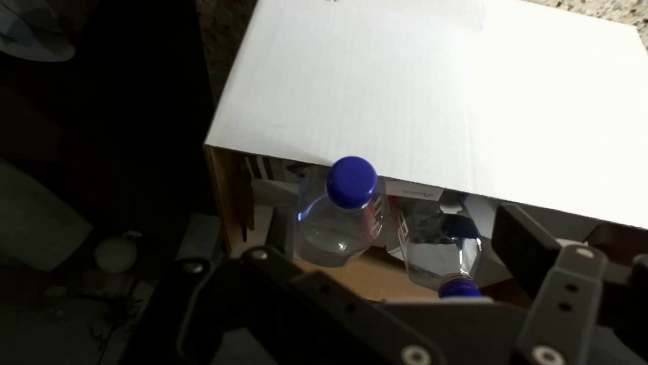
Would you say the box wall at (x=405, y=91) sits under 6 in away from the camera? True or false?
False
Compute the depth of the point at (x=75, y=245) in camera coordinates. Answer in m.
2.507 m
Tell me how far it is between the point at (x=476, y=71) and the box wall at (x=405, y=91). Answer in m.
0.075 m
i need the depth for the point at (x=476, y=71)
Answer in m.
0.316 m
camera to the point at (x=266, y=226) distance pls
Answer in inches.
16.8 in
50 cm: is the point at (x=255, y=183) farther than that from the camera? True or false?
False
